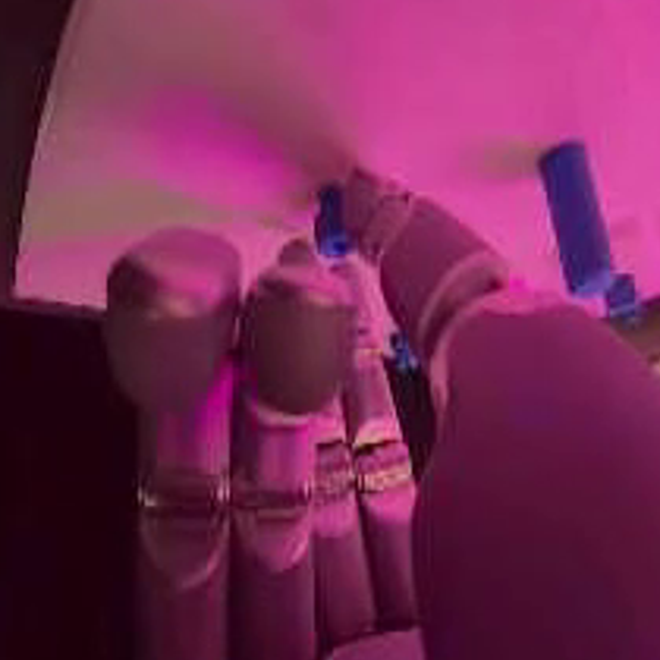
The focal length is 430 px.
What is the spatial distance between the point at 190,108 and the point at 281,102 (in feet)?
0.07

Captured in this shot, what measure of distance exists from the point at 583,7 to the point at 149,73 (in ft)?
0.34

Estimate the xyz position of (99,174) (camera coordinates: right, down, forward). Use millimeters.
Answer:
(-67, -35, 114)

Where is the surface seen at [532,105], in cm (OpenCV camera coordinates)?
(5.7, -5.6, 11.0)

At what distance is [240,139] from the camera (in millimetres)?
114

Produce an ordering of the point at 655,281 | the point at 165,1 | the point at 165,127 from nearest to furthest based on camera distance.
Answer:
the point at 165,1, the point at 165,127, the point at 655,281

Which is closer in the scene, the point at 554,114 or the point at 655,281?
the point at 554,114

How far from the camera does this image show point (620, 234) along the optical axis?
0.591 ft

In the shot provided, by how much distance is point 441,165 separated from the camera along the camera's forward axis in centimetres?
13.4

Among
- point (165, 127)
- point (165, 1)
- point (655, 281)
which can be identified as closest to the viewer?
point (165, 1)

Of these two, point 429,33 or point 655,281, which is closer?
point 429,33

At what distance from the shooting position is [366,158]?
5.03 inches

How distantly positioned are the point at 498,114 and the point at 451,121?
1.4 centimetres

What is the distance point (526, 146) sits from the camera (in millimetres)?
127

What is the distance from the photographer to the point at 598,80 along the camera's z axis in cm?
10.0

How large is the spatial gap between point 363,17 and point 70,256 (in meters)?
0.12

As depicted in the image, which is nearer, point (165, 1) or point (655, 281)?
point (165, 1)

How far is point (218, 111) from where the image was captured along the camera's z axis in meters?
0.10

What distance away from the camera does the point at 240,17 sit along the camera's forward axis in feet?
0.27

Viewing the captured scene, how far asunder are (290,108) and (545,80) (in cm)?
7.0

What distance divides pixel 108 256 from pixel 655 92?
0.629ft

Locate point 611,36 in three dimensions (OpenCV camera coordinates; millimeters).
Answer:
(70, -66, 86)

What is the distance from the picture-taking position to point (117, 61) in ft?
0.28
